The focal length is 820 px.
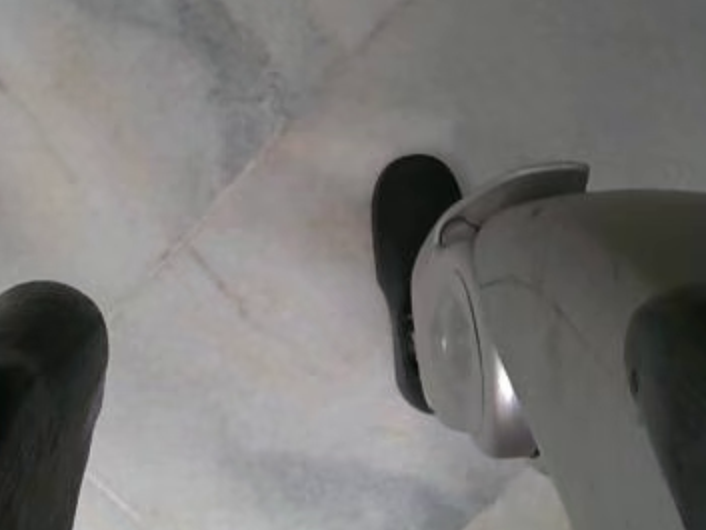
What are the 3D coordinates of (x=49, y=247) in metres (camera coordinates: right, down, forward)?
(-0.222, -0.013, 0.584)

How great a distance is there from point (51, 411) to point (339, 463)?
1.806 ft

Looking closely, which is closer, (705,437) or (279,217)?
(705,437)

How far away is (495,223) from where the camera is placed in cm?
26.3

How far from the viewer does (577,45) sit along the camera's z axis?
0.577 metres

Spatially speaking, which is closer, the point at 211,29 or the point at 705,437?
the point at 705,437

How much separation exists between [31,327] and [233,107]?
509 millimetres

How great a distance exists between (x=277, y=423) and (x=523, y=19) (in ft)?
1.114

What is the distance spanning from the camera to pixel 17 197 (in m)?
0.579

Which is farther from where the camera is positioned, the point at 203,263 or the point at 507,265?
the point at 203,263

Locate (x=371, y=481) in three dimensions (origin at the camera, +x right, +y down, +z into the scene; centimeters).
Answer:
(1.3, 16.3, 61.4)

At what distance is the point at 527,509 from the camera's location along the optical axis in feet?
2.031

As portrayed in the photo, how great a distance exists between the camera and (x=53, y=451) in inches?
3.06

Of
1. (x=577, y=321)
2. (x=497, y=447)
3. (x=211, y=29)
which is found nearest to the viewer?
(x=577, y=321)

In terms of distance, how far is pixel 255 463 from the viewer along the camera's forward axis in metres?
0.609

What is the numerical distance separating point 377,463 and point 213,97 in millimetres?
295

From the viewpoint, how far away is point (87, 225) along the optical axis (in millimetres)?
583

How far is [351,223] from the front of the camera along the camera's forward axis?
1.933 ft

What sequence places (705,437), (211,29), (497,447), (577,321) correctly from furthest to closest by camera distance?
1. (211,29)
2. (497,447)
3. (577,321)
4. (705,437)

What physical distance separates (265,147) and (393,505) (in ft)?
0.932

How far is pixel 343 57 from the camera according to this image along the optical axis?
57.5cm

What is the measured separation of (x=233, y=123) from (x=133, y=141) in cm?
7.3

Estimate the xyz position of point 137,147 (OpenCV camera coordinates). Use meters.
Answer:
(-0.155, -0.084, 0.578)
